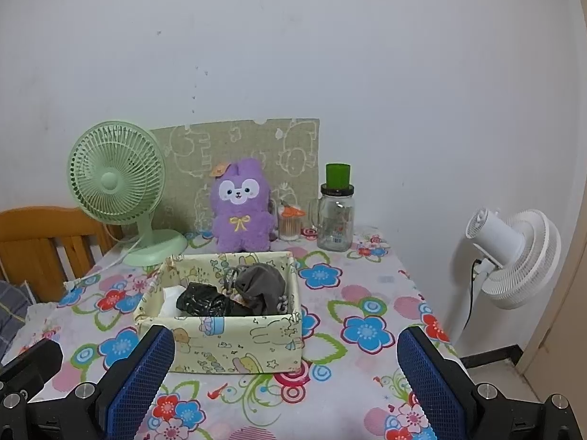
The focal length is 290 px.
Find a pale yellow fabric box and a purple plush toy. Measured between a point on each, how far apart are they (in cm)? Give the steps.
Pale yellow fabric box: pixel (267, 343), depth: about 31.7 cm
Purple plush toy: pixel (243, 221), depth: about 62.0 cm
Offset across the image: about 17.8 cm
Depth offset = 62.0 - 31.7 = 30.3 cm
Distance = sqrt(offset across the image^2 + depth offset^2) = sqrt(17.8^2 + 30.3^2) = 35.1 cm
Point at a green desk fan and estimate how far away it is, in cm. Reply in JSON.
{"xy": [116, 170], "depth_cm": 46.7}
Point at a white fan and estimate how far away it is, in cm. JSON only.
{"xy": [521, 249], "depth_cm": 57.1}
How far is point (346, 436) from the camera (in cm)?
26.2
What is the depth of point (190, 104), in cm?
62.3
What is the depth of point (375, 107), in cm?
63.3
